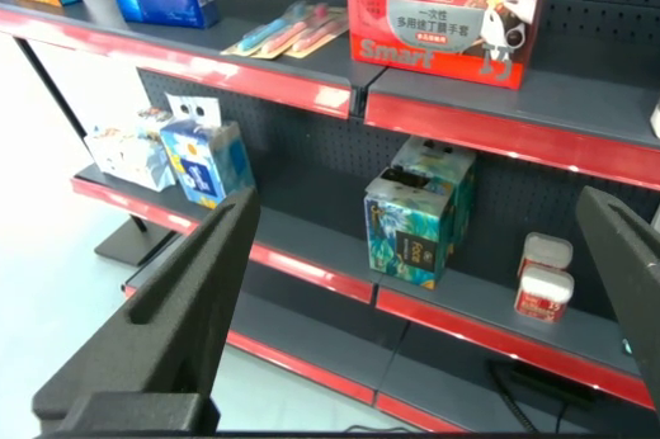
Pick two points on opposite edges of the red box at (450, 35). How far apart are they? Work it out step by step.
Actual size ≈ 23.0 cm
Endpoints: (350, 35), (534, 35)
Apparent size = 534 − 350 = 184 px
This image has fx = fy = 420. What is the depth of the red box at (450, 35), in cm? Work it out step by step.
Distance = focal length × actual size ÷ apparent size = 420 × 23.0 ÷ 184 = 52.5 cm
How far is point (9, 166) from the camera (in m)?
1.582
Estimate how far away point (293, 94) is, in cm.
54.5
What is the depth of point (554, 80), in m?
0.530
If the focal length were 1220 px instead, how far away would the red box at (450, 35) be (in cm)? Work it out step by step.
Distance = focal length × actual size ÷ apparent size = 1220 × 23.0 ÷ 184 = 152.5 cm
